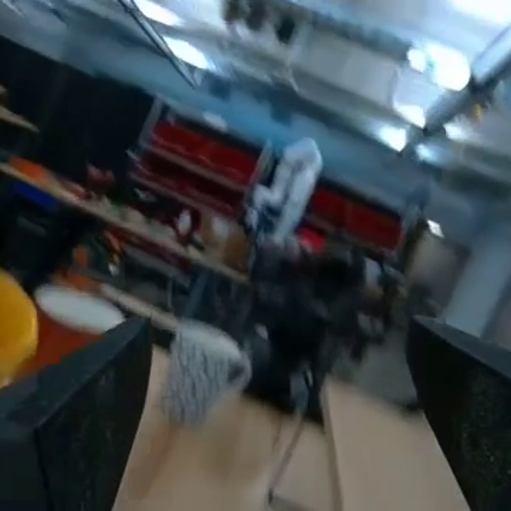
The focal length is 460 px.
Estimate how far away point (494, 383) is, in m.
0.08
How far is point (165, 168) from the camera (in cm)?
388.7
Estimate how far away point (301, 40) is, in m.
4.20
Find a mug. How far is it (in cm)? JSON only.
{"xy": [207, 375], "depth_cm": 57.2}
